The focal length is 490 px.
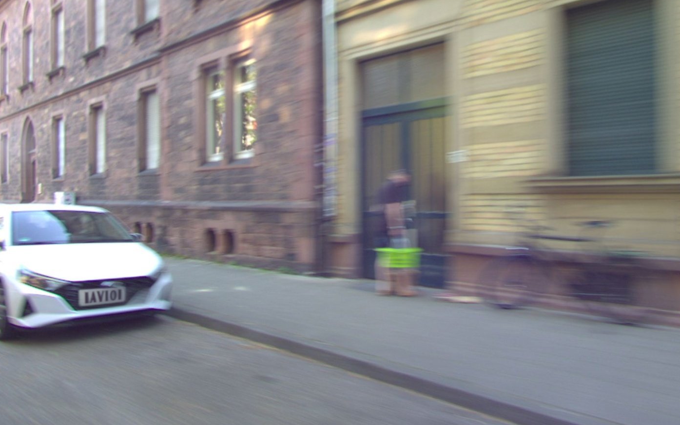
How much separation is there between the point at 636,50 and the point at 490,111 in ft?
5.48

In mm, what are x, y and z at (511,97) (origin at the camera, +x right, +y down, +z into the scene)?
(2097, -1373, 5846)

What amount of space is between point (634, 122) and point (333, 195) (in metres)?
4.28

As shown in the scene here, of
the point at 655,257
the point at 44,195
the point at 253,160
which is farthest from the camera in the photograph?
the point at 44,195

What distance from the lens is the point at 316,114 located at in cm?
797

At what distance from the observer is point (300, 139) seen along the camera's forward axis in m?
8.08

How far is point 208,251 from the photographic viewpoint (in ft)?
32.8

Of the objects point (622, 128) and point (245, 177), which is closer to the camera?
point (622, 128)

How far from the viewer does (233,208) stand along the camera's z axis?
368 inches

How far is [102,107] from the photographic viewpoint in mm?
14300

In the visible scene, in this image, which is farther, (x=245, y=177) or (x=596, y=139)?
(x=245, y=177)

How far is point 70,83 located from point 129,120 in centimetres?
446

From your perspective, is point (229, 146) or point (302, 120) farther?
point (229, 146)

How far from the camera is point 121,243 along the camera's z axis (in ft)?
20.8

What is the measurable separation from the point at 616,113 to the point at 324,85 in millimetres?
4423

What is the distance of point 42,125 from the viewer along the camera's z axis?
17645 mm

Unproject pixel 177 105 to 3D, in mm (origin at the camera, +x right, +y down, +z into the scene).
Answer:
(-3603, -2319, 10775)

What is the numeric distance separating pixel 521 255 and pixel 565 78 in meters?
2.07

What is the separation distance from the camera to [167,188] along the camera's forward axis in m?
11.2

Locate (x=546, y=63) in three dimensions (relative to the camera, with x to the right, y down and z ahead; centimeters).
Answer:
(241, -170, 554)

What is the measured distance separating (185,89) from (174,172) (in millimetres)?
1788

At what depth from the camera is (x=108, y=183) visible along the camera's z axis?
13817mm

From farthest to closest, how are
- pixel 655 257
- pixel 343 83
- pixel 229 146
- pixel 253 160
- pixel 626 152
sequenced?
1. pixel 229 146
2. pixel 253 160
3. pixel 343 83
4. pixel 626 152
5. pixel 655 257
